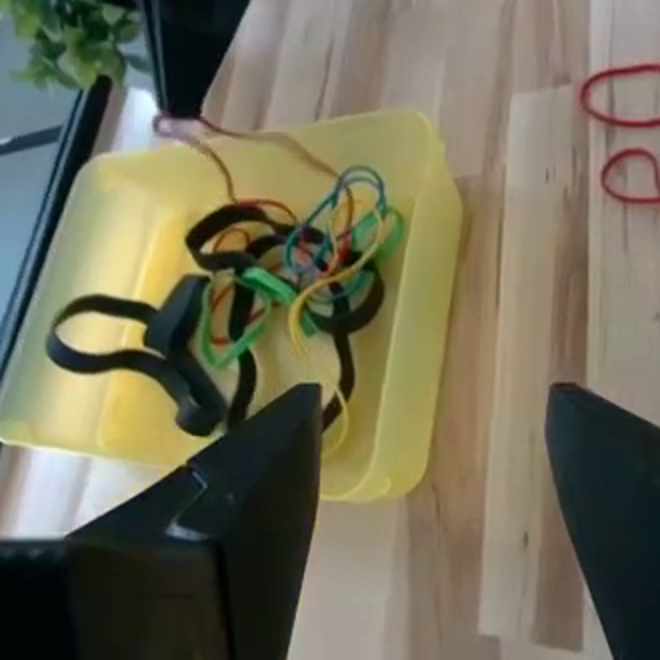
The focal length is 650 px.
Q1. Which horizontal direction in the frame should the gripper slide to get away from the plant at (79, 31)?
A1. Right.

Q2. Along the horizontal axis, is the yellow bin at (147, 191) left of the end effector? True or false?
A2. True.

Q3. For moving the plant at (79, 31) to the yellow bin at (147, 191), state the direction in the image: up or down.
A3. Down.

